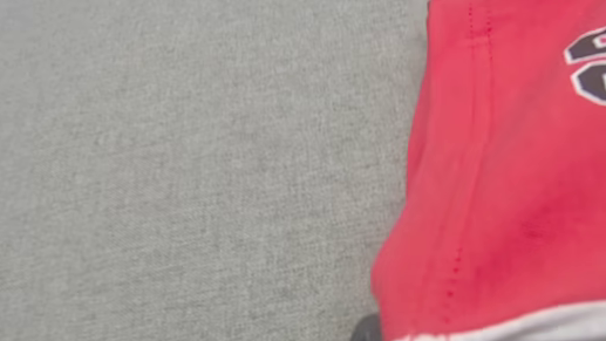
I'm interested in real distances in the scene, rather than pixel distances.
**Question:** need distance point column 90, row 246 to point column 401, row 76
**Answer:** Close to 0.110 metres.

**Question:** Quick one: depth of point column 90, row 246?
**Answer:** Maybe 0.182 metres.

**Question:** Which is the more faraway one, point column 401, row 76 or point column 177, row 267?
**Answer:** Point column 401, row 76.

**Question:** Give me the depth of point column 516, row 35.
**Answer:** I'd say 0.180 metres.

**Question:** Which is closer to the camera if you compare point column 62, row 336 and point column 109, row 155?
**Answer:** Point column 62, row 336.

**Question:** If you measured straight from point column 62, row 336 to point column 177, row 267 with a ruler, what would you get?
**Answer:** approx 0.035 metres

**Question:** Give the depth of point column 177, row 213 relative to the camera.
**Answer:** About 0.181 metres.

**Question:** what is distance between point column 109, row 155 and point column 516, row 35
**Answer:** Around 0.137 metres, point to point.

